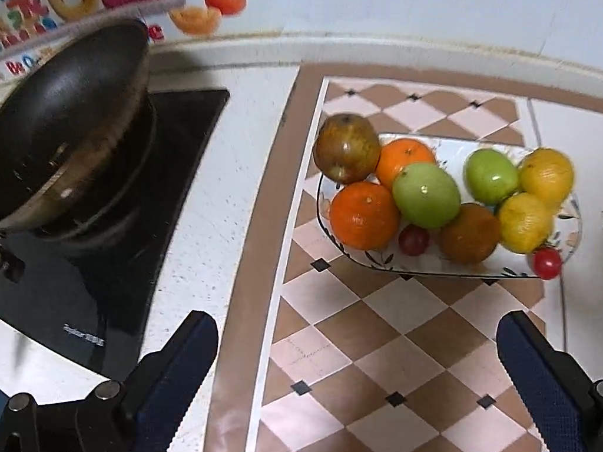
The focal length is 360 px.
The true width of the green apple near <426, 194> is 59 mm.
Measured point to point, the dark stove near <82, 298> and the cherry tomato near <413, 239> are 375 mm apart.
